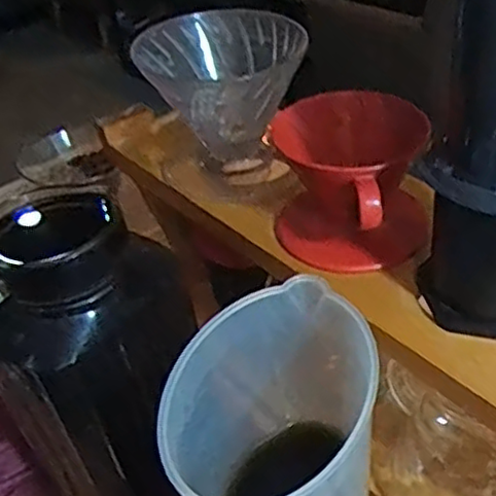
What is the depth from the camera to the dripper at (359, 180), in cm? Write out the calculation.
Edge pixels: (348, 89), (348, 273)
Physical size across the view ≈ 11.1 cm
Size in the image = 273 − 89 = 184 px
Focal length ≈ 690 px
Distance from the camera = focal length × physical size / size in the image = 690 × 11.1 / 184 = 41.6 cm
